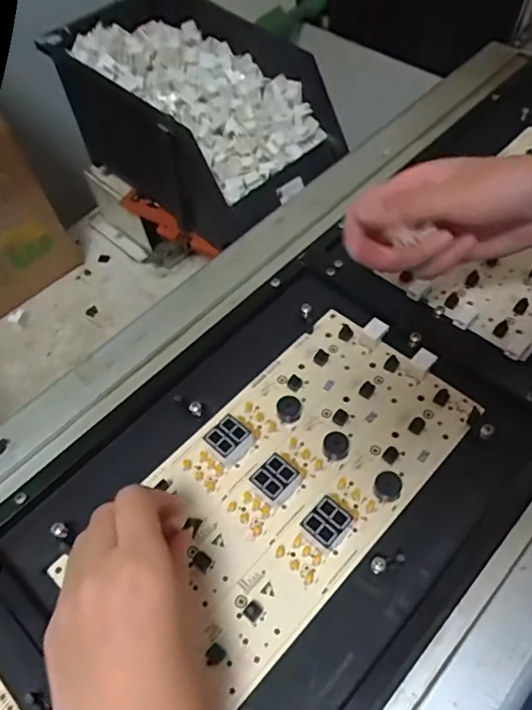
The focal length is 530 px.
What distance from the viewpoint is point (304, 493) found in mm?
321

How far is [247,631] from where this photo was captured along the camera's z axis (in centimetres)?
27.9

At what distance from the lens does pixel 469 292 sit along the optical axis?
39.9 cm

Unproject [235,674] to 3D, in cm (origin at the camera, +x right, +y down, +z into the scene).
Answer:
(-1.6, 16.8, 26.8)

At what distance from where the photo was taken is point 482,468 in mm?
320

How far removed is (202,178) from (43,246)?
7.85 inches

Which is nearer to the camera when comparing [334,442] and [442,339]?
[334,442]

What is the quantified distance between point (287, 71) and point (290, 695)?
49.2 centimetres

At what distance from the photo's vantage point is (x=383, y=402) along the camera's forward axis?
1.160 ft

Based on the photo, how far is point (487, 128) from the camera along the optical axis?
49.9cm

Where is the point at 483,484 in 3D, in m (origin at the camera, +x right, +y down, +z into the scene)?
(0.132, 0.079, 0.313)

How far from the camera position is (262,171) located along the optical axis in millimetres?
483

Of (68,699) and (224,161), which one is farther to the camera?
(224,161)

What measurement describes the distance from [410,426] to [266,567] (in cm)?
12.8

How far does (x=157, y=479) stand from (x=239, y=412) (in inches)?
2.69

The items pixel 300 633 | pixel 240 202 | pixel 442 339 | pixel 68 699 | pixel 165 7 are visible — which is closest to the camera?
pixel 68 699

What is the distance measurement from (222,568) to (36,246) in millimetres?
392

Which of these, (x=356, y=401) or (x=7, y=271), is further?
(x=7, y=271)

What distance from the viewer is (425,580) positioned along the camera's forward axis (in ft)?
0.94

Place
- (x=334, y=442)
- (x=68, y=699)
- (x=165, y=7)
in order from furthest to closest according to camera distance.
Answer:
1. (x=165, y=7)
2. (x=334, y=442)
3. (x=68, y=699)

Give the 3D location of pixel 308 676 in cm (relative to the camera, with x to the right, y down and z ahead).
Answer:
(2.2, 16.8, 26.5)

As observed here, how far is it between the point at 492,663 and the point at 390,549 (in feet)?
0.24

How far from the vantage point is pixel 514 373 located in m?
0.35
